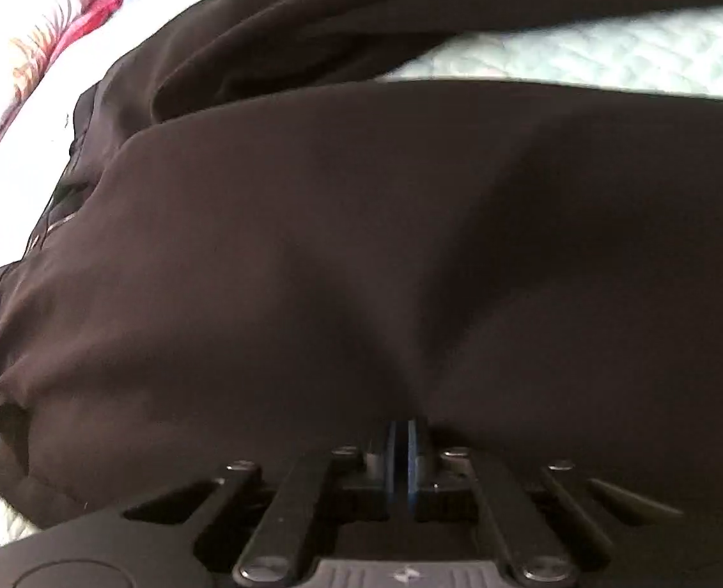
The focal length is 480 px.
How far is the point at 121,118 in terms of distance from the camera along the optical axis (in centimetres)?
39.1

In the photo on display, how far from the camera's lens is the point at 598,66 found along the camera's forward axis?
189mm

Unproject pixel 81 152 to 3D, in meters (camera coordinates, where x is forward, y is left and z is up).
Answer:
(0.433, 0.305, 0.154)

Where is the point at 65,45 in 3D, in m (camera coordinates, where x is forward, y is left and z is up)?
(0.893, 0.750, 0.620)

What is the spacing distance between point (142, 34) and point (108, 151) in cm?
36.4

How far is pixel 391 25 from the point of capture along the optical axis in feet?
0.842

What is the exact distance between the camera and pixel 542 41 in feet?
0.695

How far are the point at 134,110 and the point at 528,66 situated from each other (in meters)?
0.346

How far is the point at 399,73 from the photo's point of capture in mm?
252

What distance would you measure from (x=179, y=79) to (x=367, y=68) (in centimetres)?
14.5

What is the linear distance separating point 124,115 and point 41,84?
0.779m

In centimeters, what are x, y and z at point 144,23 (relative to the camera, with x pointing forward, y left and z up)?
(64.2, 37.2, 45.0)

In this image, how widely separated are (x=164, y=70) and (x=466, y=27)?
27.6 cm

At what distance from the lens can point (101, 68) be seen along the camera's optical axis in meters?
0.647

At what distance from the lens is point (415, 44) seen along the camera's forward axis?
0.835 feet

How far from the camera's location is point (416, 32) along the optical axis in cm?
25.4

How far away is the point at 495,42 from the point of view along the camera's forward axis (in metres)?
0.227
